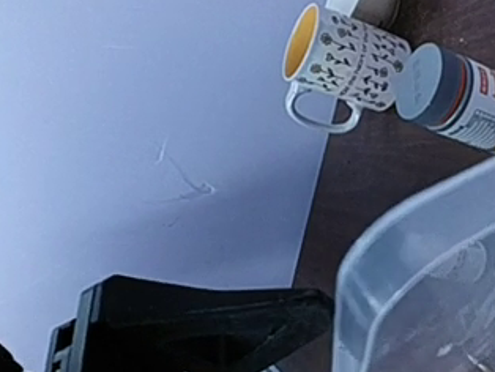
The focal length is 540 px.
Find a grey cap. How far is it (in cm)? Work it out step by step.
Position in the image: (431, 79)
Edge pixels: (411, 120), (446, 51)
Span in the image = sqrt((446 - 411)^2 + (120 - 51)^2) = 77 px
Actual span ≈ 4.8 cm
Distance = focal length * actual span / span in the image = 540 * 4.8 / 77 = 33.7 cm
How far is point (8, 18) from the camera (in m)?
0.62
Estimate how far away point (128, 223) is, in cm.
69.0
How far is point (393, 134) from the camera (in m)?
0.57
